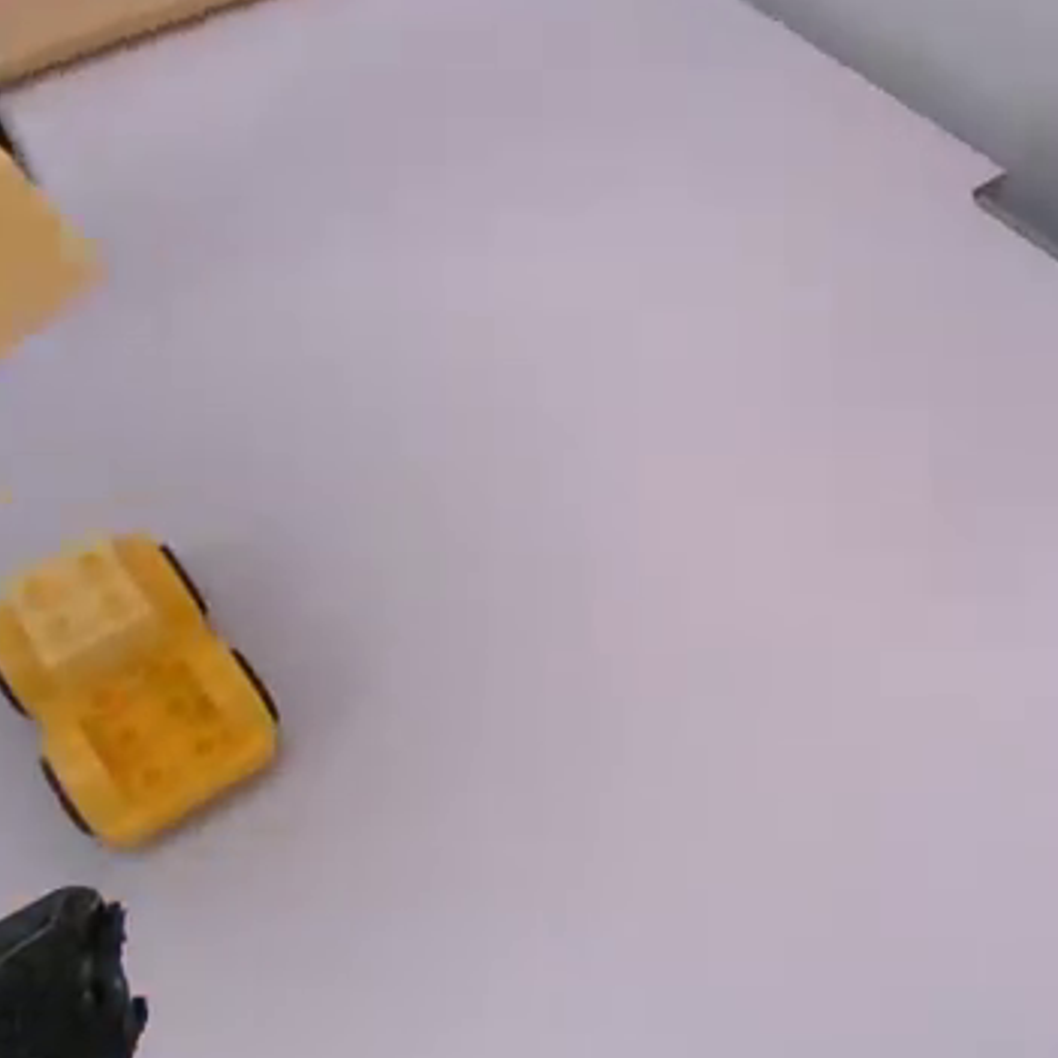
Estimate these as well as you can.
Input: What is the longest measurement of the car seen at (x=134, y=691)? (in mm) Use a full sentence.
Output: The actual length of the car seen at (x=134, y=691) is close to 87 millimetres.
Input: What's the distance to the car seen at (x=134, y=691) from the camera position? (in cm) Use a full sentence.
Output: The car seen at (x=134, y=691) lies at roughly 34.2 centimetres from the camera.
